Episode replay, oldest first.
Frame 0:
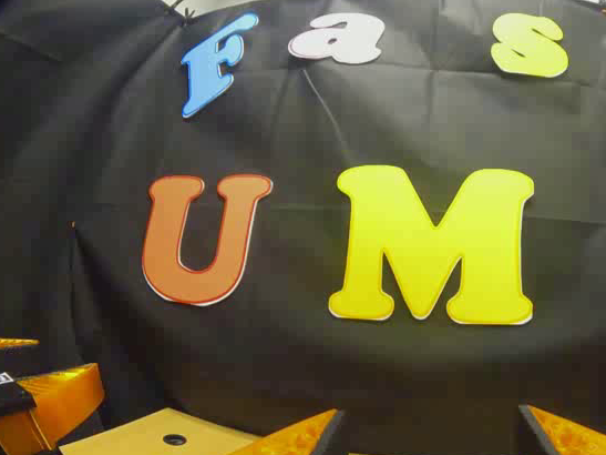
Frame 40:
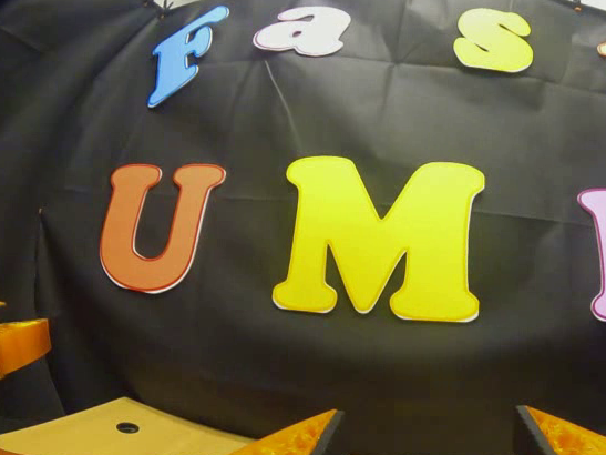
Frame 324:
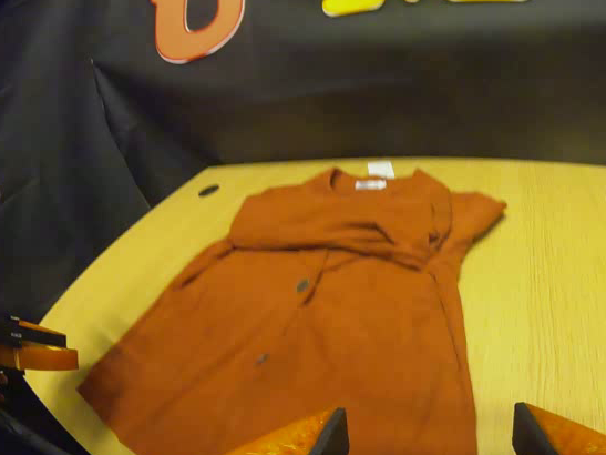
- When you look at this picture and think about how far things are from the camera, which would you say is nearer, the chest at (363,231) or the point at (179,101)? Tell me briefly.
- The chest at (363,231), it seems.
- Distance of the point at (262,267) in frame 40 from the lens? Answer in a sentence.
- I'd estimate 66.2 centimeters.
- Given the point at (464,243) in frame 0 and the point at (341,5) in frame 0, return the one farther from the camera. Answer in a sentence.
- It's the point at (341,5) in frame 0.
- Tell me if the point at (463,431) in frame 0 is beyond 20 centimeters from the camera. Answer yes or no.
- Yes
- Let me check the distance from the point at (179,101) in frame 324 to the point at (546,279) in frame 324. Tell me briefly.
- approx 90.0 centimeters
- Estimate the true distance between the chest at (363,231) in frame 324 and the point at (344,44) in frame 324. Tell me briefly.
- About 41.0 centimeters apart.
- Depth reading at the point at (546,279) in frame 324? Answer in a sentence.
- Its depth is about 32.9 centimeters.
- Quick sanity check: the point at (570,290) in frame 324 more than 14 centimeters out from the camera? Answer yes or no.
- Yes
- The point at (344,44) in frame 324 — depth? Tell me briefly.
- Roughly 58.6 centimeters from the viewpoint.
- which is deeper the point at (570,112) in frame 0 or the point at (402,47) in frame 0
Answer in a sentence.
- The point at (402,47) in frame 0 sits farther back.
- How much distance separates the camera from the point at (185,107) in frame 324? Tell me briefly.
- Estimated at 84.3 centimeters.
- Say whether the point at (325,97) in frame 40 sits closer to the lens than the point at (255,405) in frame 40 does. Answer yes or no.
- No
